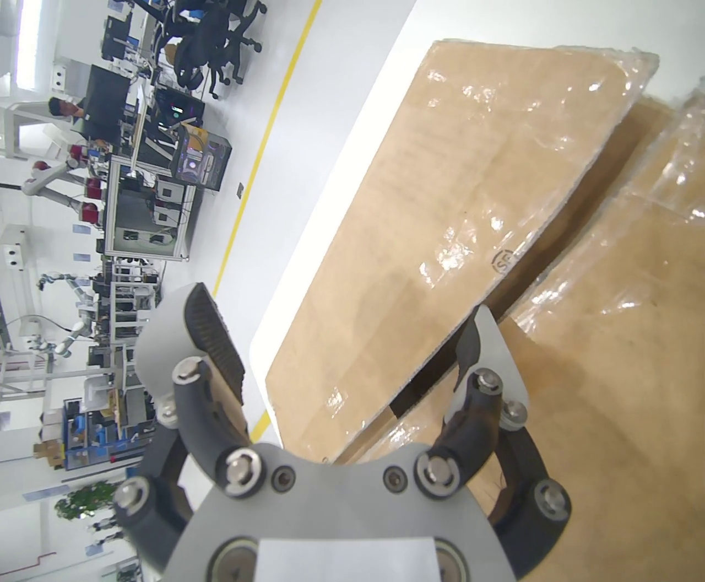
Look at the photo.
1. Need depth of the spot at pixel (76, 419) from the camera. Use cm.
391.4 cm
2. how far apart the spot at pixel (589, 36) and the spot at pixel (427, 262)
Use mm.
286 mm
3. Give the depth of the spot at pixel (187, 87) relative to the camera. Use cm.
251.0 cm
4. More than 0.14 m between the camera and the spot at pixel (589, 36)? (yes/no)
yes
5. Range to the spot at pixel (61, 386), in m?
3.854 m
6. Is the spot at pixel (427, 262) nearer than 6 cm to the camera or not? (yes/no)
no
